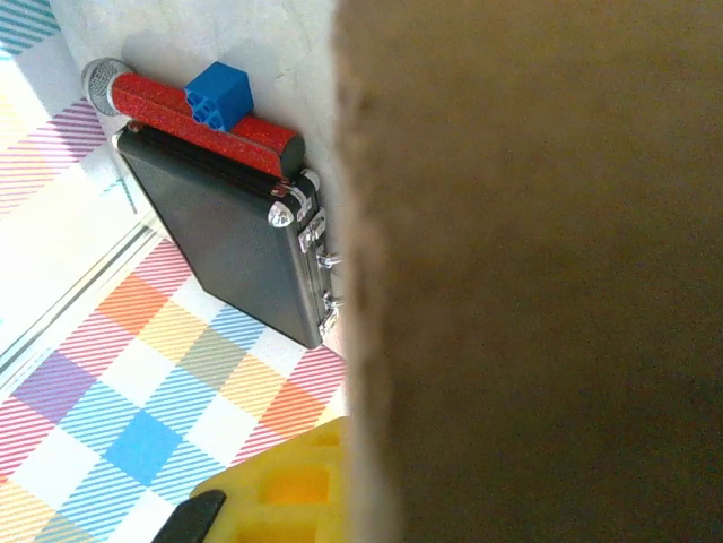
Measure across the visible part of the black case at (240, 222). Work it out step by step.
Real size: about 23.2 cm
Edges: (122, 157), (328, 271)
Size in the image = sqrt((328 - 122)^2 + (271 - 157)^2) = 235 px
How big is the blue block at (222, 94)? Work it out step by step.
Real size: about 5.3 cm
Edges: (194, 119), (246, 75)
Size in the image = sqrt((246 - 194)^2 + (119 - 75)^2) = 68 px
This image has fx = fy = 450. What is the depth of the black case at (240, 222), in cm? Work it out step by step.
Depth = focal length * real size / size in the image = 450 * 23.2 / 235 = 44.4 cm
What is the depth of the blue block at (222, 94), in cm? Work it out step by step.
Depth = focal length * real size / size in the image = 450 * 5.3 / 68 = 35.1 cm
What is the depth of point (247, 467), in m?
0.070
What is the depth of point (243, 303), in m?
0.603
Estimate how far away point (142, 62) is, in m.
0.409
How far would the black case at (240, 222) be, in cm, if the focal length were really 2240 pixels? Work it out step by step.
Depth = focal length * real size / size in the image = 2240 * 23.2 / 235 = 221.1 cm
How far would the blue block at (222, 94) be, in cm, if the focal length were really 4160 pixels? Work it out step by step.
Depth = focal length * real size / size in the image = 4160 * 5.3 / 68 = 324.2 cm
